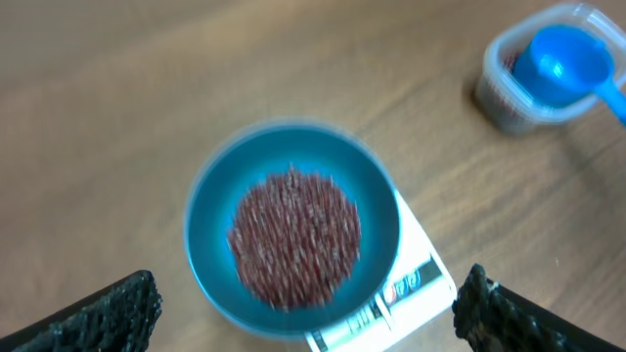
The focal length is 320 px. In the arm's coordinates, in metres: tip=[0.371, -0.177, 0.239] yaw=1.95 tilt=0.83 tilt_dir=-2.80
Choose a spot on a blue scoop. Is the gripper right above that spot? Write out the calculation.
Blue scoop: pixel (555, 54)
Spot straight below the gripper: (304, 297)
Gap right in the picture: about 0.294 m
Gap up in the picture: about 0.273 m
Picture right, in the arm's axes = (cos(yaw), sin(yaw)) = (cos(1.95), sin(1.95)) = (-0.370, 0.929)
Picture up, in the arm's axes = (-sin(yaw), cos(yaw)) = (-0.929, -0.370)
Move = gap right * picture right + gap up * picture up = 0.294 * (-0.370, 0.929) + 0.273 * (-0.929, -0.370) = (-0.362, 0.172) m
New position = tip + move = (0.371, -0.177) + (-0.362, 0.172) = (0.009, -0.005) m
Length of the move = sqrt((-0.362)^2 + 0.172^2) = 0.401 m
Lined up (within 0.02 m)? 0.401 >= 0.02, so no
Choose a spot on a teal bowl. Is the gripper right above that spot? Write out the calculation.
Teal bowl: pixel (309, 147)
Spot straight below the gripper: (304, 297)
Gap right in the picture: about 0.002 m
Gap up in the picture: about 0.133 m
Picture right, in the arm's axes = (cos(yaw), sin(yaw)) = (cos(1.95), sin(1.95)) = (-0.370, 0.929)
Picture up, in the arm's axes = (-sin(yaw), cos(yaw)) = (-0.929, -0.370)
Move = gap right * picture right + gap up * picture up = 0.002 * (-0.370, 0.929) + 0.133 * (-0.929, -0.370) = (-0.124, -0.047) m
New position = tip + move = (0.371, -0.177) + (-0.124, -0.047) = (0.247, -0.224) m
Length of the move = sqrt((-0.124)^2 + (-0.047)^2) = 0.133 m
Lined up (within 0.02 m)? 0.133 >= 0.02, so no
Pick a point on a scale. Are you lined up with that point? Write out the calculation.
Scale: pixel (416, 296)
Spot straight below the gripper: (304, 297)
Gap right in the picture: about 0.109 m
Gap up in the picture: about 0.002 m
Picture right, in the arm's axes = (cos(yaw), sin(yaw)) = (cos(1.95), sin(1.95)) = (-0.370, 0.929)
Picture up, in the arm's axes = (-sin(yaw), cos(yaw)) = (-0.929, -0.370)
Move = gap right * picture right + gap up * picture up = 0.109 * (-0.370, 0.929) + 0.002 * (-0.929, -0.370) = (-0.042, 0.101) m
New position = tip + move = (0.371, -0.177) + (-0.042, 0.101) = (0.329, -0.076) m
Length of the move = sqrt((-0.042)^2 + 0.101^2) = 0.109 m
Lined up (within 0.02 m)? 0.109 >= 0.02, so no
